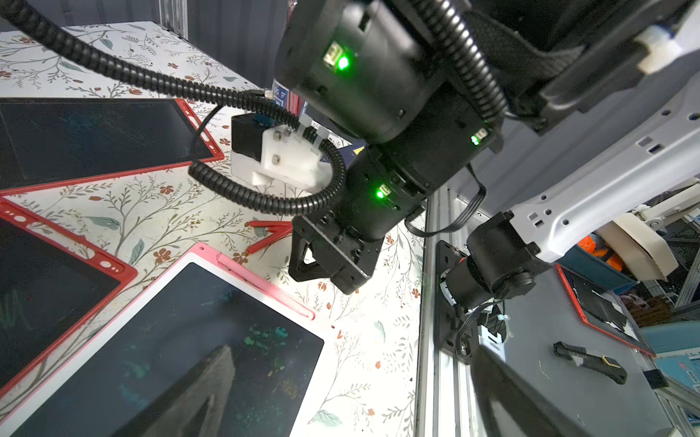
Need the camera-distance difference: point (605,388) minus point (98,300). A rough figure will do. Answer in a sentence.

The depth of point (605,388) minus the depth of point (98,300) comes out to 8 inches.

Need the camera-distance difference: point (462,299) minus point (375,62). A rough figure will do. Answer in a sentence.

The depth of point (462,299) minus the depth of point (375,62) comes out to 11 inches.

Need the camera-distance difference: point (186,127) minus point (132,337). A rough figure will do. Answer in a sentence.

The depth of point (186,127) minus the depth of point (132,337) comes out to 7 inches.

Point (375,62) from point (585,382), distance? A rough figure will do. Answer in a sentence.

The actual distance between point (375,62) and point (585,382) is close to 23 inches.

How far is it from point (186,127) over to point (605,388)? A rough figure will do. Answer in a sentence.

A straight line from point (186,127) to point (605,388) would be 32 inches long.

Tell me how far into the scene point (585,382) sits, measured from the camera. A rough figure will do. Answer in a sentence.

Judging by eye, point (585,382) is 16 inches from the camera.

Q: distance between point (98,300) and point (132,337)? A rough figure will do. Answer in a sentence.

A string stretched from point (98,300) to point (132,337) would measure 2 inches.

